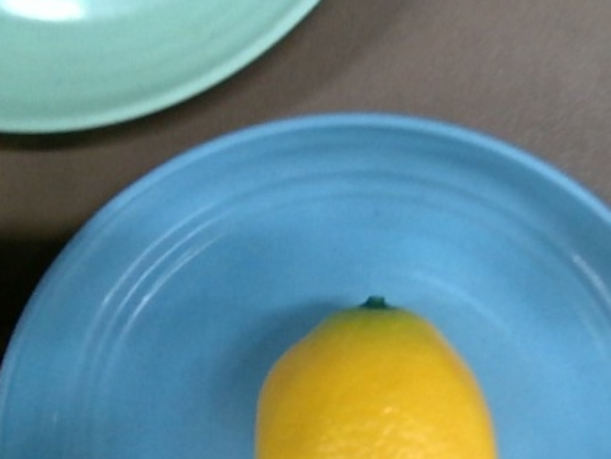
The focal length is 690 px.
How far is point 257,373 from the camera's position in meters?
0.20

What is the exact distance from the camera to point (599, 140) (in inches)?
7.45

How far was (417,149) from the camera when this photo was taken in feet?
0.60

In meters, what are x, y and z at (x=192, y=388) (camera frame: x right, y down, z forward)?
(-0.033, 0.047, 0.201)

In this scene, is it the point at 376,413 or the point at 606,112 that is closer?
the point at 376,413

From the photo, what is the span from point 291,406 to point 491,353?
2.53 inches

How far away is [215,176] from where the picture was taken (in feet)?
0.61

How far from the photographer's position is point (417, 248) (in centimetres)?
19.0

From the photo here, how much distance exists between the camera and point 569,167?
191 mm

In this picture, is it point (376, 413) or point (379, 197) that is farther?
point (379, 197)

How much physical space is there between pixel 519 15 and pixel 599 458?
0.420 feet

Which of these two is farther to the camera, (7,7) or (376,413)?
(7,7)

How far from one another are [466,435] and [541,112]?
0.308 feet

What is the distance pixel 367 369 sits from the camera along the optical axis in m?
0.15

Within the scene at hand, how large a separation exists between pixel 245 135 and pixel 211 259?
3.7 cm

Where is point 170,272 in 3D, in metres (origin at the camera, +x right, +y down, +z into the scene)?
(-0.037, 0.012, 0.195)

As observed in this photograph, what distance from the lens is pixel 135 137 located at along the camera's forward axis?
20.7 cm

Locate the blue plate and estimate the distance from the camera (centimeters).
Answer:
[604,413], 18.3 centimeters
